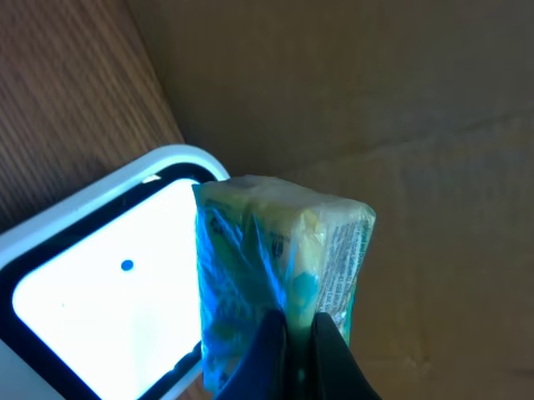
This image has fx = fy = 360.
- Loading items starting from the right side of the image, is the blue-green plastic-wrapped packet at (279, 261) loaded after or before the white rounded scanner at (79, 300)?
[A] after [B] before
- [B] before
- A stop to keep the white rounded scanner at (79, 300) from being shoved away by the gripper should go on which side of the white rounded scanner at (79, 300), left or right, in the camera's view?
[A] right [B] left
- [B] left
